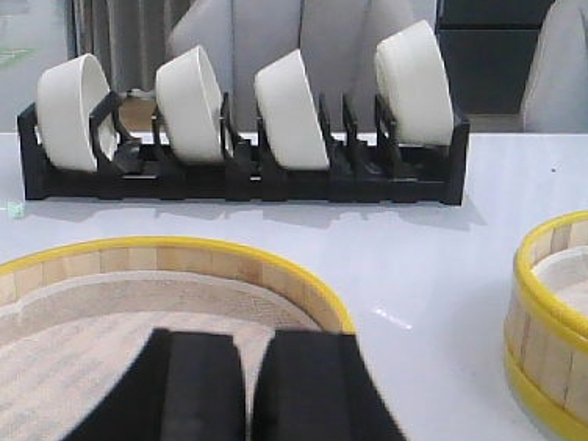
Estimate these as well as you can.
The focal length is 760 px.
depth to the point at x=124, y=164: 71.7cm
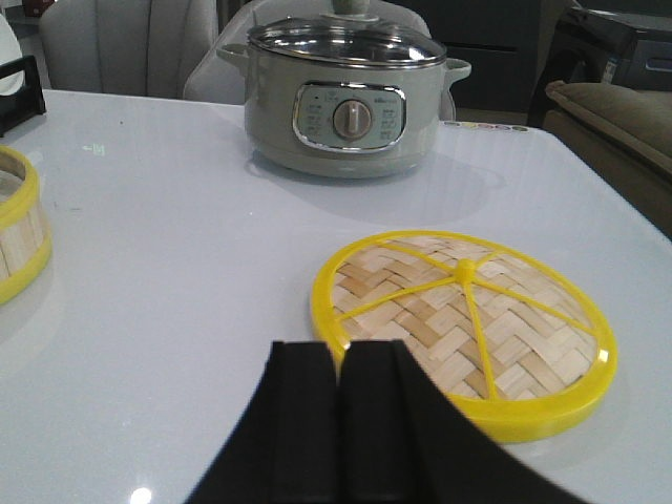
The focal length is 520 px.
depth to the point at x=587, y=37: 186.6cm
